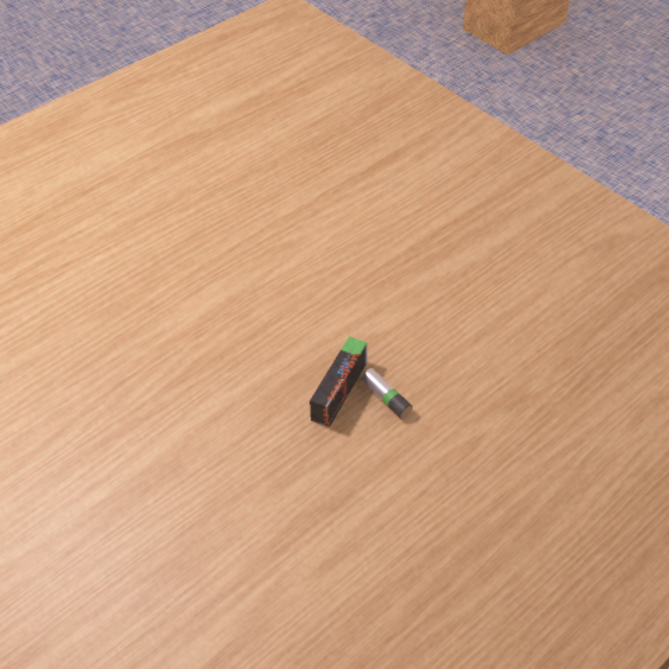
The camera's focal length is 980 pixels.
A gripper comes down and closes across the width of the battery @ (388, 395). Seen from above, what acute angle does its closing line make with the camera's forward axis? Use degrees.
52°
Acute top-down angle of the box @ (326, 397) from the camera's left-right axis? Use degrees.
64°
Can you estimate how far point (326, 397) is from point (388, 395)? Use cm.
5.3cm
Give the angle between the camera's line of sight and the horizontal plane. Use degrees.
50°
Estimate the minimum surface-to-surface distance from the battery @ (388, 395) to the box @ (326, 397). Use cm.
0.4cm
